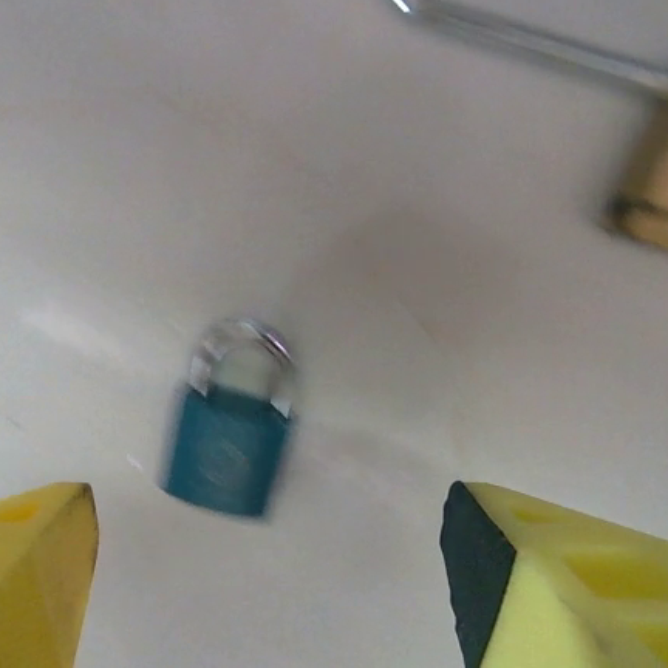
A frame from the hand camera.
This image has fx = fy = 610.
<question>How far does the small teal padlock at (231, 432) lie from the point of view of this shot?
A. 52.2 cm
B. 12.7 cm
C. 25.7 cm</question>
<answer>B</answer>
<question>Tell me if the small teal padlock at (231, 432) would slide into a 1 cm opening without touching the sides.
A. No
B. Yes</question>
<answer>A</answer>
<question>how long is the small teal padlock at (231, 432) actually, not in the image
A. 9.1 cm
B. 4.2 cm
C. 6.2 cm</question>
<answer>B</answer>
